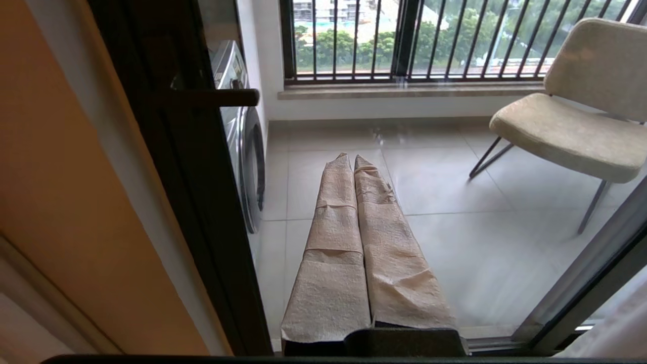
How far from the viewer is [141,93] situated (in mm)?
429

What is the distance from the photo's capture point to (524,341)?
1123mm

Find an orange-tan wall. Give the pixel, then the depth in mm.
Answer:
[65, 202], 436 mm

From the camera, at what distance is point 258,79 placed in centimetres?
191.5

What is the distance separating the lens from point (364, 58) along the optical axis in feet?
6.86

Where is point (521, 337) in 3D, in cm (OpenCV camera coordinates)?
(67.4, 50.3, 113.2)

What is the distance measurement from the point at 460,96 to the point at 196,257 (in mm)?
2057

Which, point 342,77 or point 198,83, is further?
point 342,77

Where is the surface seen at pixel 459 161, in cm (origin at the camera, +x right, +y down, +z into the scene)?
(81.8, -18.8, 202.2)

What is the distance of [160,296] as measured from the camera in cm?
61.2

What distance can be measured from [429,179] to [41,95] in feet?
5.92

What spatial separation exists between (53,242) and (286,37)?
1.78 metres

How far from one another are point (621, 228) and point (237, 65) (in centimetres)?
118.5

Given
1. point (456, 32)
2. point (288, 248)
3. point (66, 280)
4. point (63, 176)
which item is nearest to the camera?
point (63, 176)

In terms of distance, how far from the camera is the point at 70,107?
13.83 inches

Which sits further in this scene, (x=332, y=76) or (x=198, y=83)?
(x=332, y=76)

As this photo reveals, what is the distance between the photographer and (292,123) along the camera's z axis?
7.355 ft

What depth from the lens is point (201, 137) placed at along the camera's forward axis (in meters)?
0.49

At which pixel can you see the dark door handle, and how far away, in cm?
[222, 97], 38.3 cm
